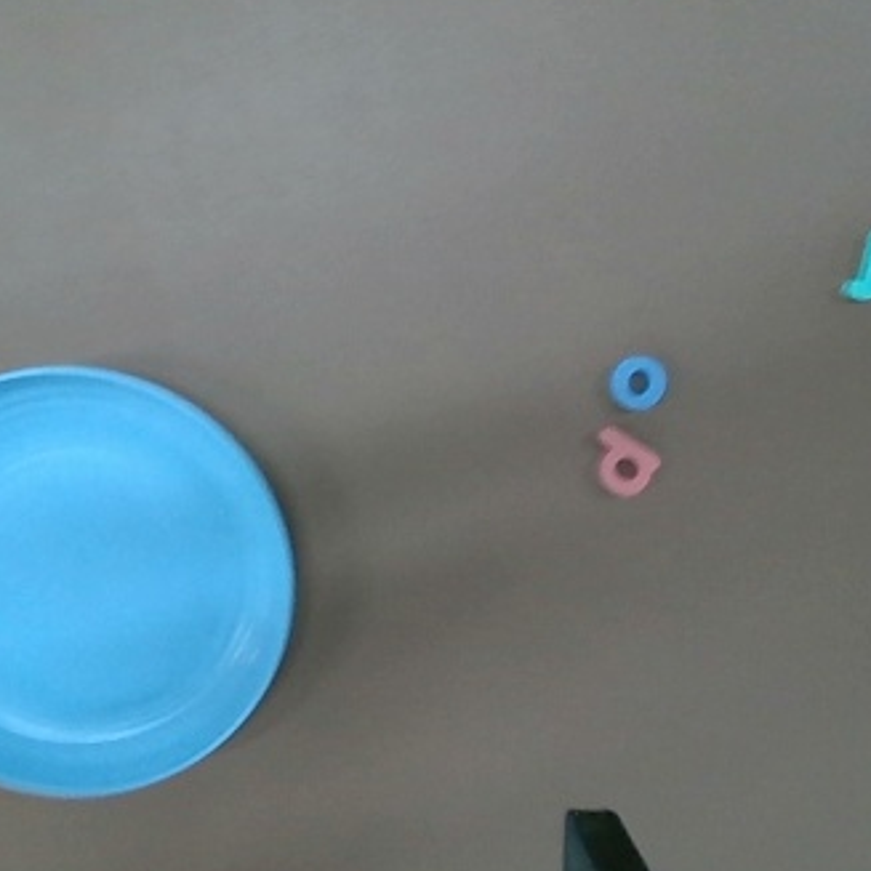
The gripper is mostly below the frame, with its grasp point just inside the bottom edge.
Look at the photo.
Q: From the jaws, how far left or right is the blue plate at (67, 581), in cm?
A: left: 11.0 centimetres
Q: Teleop check — nudging the hand 10 centimetres forward, would it still be short of the blue plate at (67, 581)? Return a boolean.
A: true
